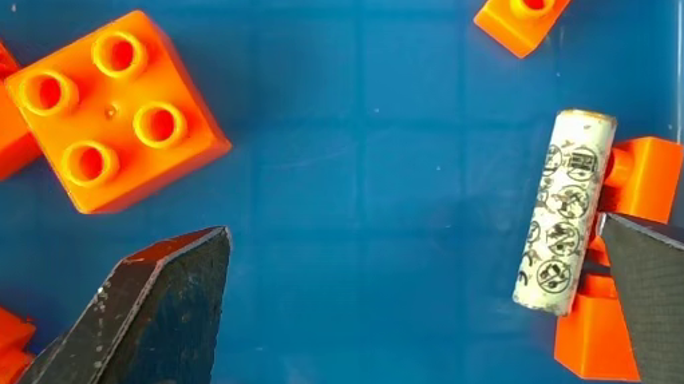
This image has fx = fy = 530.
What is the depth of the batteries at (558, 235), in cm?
13.0
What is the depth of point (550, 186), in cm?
13.2
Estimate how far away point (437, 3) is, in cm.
13.9
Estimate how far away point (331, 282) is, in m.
0.138
